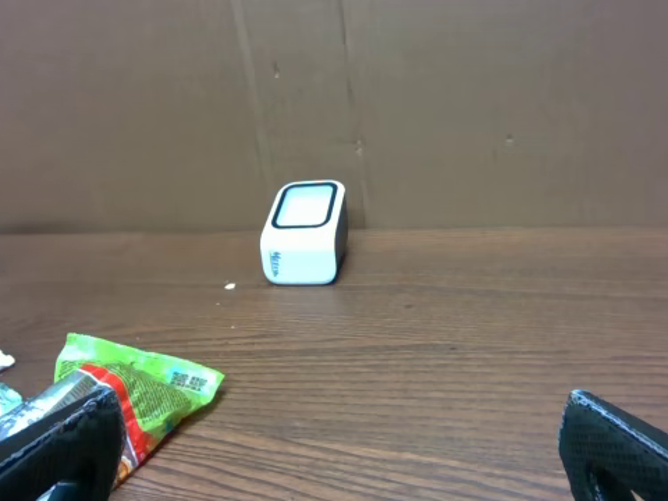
[INFO] distance from camera to the green packet located at (166, 387): 35.5 cm
[INFO] the green packet located at (166, 387) left-right relation to gripper: left
